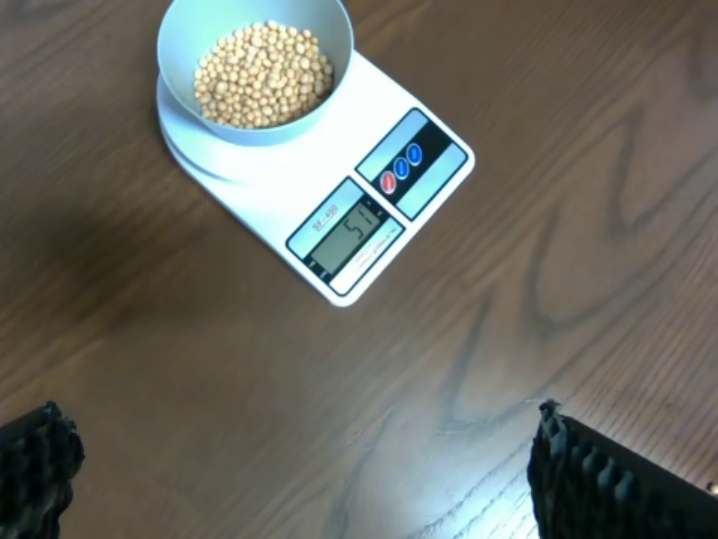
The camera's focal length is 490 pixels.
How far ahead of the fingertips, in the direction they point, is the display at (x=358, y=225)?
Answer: 0.248 metres
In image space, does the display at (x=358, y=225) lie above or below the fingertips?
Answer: above
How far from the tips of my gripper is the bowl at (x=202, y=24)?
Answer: 0.310 metres
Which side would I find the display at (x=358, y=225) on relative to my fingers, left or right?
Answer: right
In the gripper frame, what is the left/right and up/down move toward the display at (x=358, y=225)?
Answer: 0.036 metres right; 0.049 metres down
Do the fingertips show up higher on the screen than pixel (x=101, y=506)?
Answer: yes
